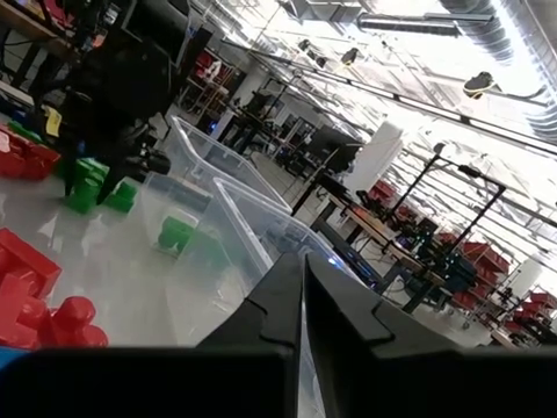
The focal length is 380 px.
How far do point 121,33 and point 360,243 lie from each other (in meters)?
3.678

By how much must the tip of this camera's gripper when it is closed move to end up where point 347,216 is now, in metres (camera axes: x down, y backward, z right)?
(0.059, -3.811, 0.702)

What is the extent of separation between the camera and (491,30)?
10.956 ft

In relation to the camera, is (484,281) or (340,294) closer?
(340,294)

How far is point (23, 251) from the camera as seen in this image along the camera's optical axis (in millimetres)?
307

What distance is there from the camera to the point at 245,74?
5.383 meters

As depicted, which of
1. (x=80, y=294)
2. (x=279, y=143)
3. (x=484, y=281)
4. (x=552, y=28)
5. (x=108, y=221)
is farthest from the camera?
(x=279, y=143)

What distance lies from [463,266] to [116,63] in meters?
4.043

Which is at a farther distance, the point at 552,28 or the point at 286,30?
the point at 286,30

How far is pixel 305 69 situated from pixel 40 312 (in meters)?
5.771

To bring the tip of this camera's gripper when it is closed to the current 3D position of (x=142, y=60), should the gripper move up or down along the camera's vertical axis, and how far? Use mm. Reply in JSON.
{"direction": "up", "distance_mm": 170}

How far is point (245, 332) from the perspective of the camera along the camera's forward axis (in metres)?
0.061

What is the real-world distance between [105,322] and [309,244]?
285 millimetres

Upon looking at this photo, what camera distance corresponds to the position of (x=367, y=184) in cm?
419.9

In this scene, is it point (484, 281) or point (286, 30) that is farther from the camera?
point (286, 30)

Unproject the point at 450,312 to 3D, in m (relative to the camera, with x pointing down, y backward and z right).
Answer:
(1.102, -4.061, 1.822)

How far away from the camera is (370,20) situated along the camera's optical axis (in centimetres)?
471.8

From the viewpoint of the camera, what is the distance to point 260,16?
528.5 cm

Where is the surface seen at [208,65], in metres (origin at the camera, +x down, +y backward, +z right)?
(-1.966, -5.090, -0.967)

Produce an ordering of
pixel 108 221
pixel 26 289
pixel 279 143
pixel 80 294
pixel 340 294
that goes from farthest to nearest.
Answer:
pixel 279 143
pixel 108 221
pixel 80 294
pixel 26 289
pixel 340 294

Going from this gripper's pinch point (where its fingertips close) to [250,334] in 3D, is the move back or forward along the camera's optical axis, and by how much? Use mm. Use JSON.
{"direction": "back", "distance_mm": 49}

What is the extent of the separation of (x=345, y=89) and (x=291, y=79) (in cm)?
82.2

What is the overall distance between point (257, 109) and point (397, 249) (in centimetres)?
291.0

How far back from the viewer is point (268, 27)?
5.350m

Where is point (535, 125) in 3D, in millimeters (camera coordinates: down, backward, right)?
(-889, -4139, 2750)

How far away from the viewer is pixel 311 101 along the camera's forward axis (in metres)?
5.556

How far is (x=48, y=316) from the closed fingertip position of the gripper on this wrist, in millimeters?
261
